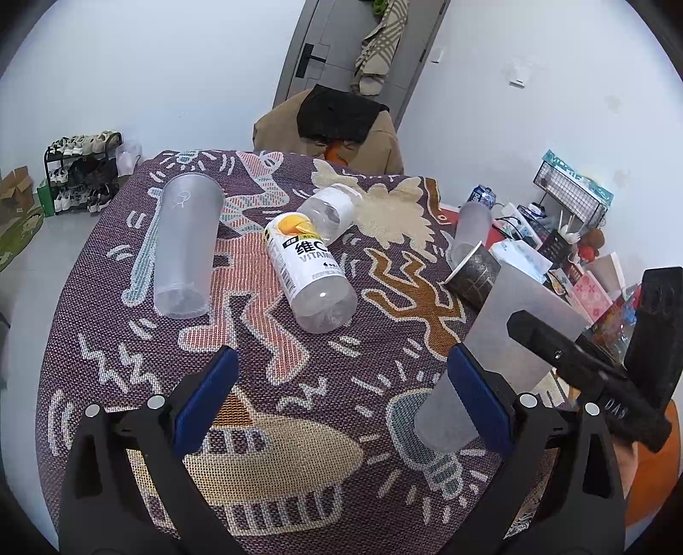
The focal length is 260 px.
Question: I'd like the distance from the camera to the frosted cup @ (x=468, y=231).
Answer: 0.466 meters

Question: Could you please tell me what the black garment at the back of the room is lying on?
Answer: a chair with a tan cover

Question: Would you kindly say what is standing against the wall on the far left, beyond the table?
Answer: a shoe rack

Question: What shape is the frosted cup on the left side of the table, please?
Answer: a tall, tapered cylinder

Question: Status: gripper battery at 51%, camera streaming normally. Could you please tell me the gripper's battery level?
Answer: The gripper's battery level is 51%.

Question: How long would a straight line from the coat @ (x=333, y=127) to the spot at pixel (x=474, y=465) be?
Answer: 1.043 meters

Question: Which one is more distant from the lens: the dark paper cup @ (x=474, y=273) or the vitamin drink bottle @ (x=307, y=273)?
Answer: the dark paper cup

